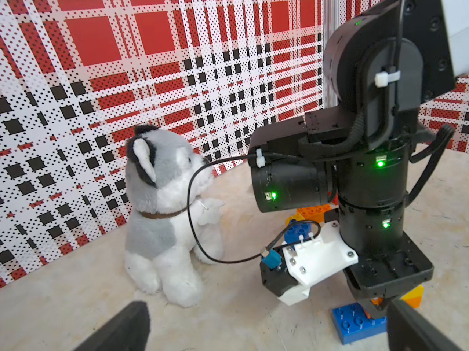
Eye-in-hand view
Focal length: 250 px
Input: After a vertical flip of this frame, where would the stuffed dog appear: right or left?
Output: Left
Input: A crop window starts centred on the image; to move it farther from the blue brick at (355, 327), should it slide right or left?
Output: Left
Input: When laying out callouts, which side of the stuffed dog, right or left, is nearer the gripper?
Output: Right
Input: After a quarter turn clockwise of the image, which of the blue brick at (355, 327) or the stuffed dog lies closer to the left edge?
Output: The blue brick
